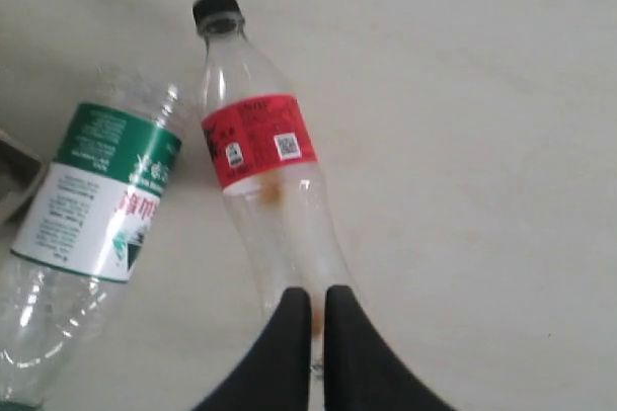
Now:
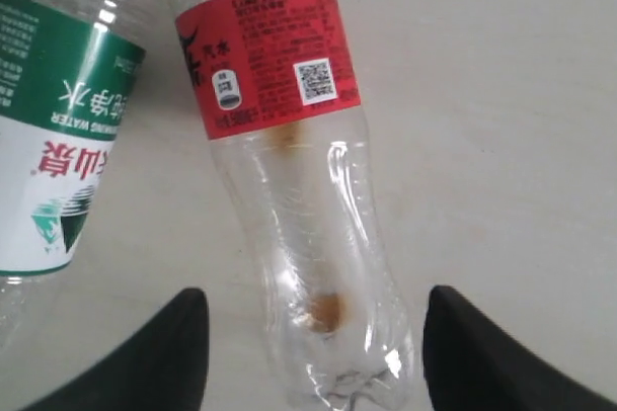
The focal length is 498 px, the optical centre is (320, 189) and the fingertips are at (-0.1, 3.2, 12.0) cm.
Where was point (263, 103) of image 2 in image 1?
[256, 160]
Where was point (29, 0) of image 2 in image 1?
[120, 111]
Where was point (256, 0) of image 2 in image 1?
[250, 105]
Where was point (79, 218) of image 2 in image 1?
[137, 248]
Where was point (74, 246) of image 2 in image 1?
[132, 268]
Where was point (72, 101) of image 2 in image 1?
[141, 167]
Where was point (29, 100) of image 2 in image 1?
[117, 166]
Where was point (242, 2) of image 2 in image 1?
[242, 107]
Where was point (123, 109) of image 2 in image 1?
[168, 178]
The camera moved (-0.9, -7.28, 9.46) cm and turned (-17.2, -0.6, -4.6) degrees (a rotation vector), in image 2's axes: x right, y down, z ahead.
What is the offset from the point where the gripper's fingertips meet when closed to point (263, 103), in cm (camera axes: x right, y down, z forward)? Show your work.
Same point in image 1: (256, 160)
Lens distortion: small
Without the rotation = (256, 160) rotated by (17.2, 0.6, 4.6) degrees = (266, -3)
Disparity in y = -3 − 103 = -106 px
Pixels from centre = -3 − 189 = -192 px
Depth = (focal length × move down − pixels from centre × move ahead) ÷ disparity = (498 × (-7.28) − (-192) × 9.46) ÷ (-106) = (-3625.44 − (-1816.32)) ÷ (-106) = -1809.12 ÷ (-106) = 17.1 cm
Right of the camera = (x − centre x) × depth ÷ focal length = (263 − 320) × 17.1 ÷ 498 = -2.0 cm
Down from the camera = (y − centre y) × depth ÷ focal length = (103 − 189) × 17.1 ÷ 498 = -3.0 cm
Offset = (right, down, depth) − fingertips = (-2.0, -3.0, 17.1) − (-0.1, 3.2, 12.0) = (-1.9, -6.2, 5.1) cm
Between the fingers? no
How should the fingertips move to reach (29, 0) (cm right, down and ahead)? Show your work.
Same point in image 1: (120, 111)
Lens distortion: small
Without the rotation = (120, 111) rotated by (17.2, 0.6, 4.6) degrees = (119, -72)
Disparity in x = 119 − 29 = 90 px
Pixels from centre = 119 − 320 = -201 px
Depth = (focal length × move right − pixels from centre × move ahead) ÷ disparity = (498 × (-0.9) − (-201) × 9.46) ÷ 90 = (-448.2 − (-1901.46)) ÷ 90 = 1453.26 ÷ 90 = 16.1 cm
Right of the camera ≈ -9.3 cm
Down from the camera ≈ -6.0 cm
Offset = (right, down, depth) − fingertips = (-9.3, -6.0, 16.1) − (-0.1, 3.2, 12.0) = (-9.2, -9.2, 4.1) cm
Between the fingers? no
